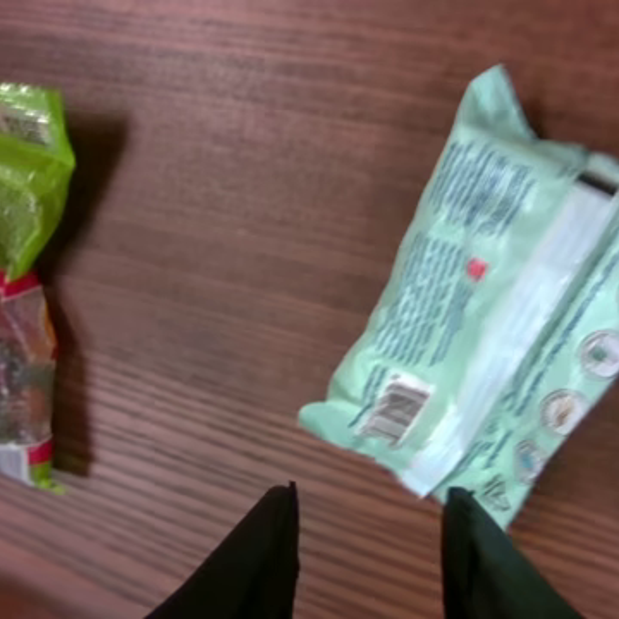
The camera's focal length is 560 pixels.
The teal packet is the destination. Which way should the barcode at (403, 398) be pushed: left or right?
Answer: Right
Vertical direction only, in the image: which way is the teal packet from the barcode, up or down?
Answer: Up
